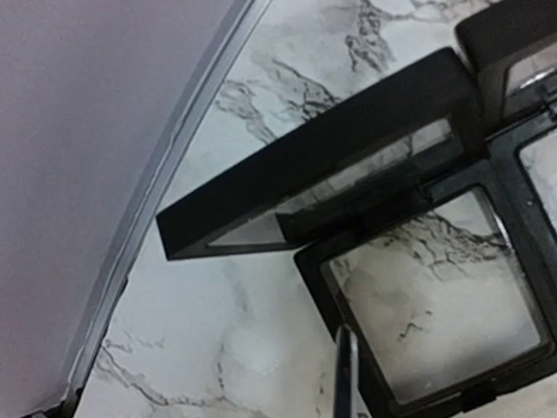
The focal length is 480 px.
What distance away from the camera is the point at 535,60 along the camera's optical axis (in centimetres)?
8.2

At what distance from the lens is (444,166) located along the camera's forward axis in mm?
134

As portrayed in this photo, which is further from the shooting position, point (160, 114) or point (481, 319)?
point (160, 114)

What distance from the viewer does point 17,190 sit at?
0.19m

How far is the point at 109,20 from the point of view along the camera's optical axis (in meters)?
0.18

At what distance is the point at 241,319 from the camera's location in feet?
0.57

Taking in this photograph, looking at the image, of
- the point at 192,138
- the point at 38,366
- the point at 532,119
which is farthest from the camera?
the point at 38,366

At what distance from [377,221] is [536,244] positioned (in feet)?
0.16

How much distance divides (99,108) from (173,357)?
0.11m

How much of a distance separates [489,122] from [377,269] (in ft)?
0.20

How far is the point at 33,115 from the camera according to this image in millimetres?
174

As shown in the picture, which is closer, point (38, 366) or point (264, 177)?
point (264, 177)

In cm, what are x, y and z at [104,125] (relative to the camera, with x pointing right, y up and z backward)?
(-8.0, 3.8, -21.0)

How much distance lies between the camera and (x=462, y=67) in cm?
7.5

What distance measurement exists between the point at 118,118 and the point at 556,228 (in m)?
0.19

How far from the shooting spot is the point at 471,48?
0.07 m

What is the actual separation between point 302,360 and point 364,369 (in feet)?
0.08

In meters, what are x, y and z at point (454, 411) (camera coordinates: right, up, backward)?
(0.054, -0.063, -0.134)

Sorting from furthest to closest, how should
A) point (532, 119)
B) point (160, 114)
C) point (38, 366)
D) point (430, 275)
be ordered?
point (38, 366), point (160, 114), point (430, 275), point (532, 119)

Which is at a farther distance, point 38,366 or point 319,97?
point 38,366

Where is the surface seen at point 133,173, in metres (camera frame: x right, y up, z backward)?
(-0.076, 0.019, -0.245)

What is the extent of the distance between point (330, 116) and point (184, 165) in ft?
0.36

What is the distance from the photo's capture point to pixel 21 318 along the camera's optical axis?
0.762ft
